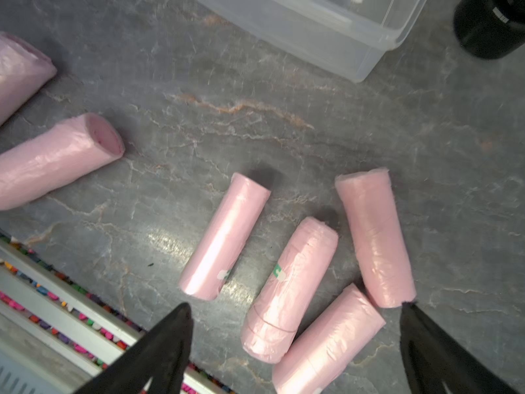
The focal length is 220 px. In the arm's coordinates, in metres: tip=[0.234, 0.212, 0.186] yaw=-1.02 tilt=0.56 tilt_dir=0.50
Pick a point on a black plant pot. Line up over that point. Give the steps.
Black plant pot: pixel (498, 27)
Going straight down, the gripper lands at: (290, 257)
Offset right in the picture ≈ 0.226 m
Offset up in the picture ≈ 0.233 m
Picture right, in the arm's axes = (cos(yaw), sin(yaw)) = (cos(-1.02), sin(-1.02)) = (0.523, -0.852)
Picture up, in the arm's axes = (-sin(yaw), cos(yaw)) = (0.852, 0.523)
Move = offset right · picture right + offset up · picture up = 0.226 · (0.523, -0.852) + 0.233 · (0.852, 0.523) = (0.317, -0.071) m
Target = tip + move = (0.234, 0.212) + (0.317, -0.071) = (0.551, 0.141) m
Length of the move = √(0.317² + (-0.071)²) = 0.325 m
Lined up to begin with (within 0.02 m)? 0.325 ≥ 0.02, so no
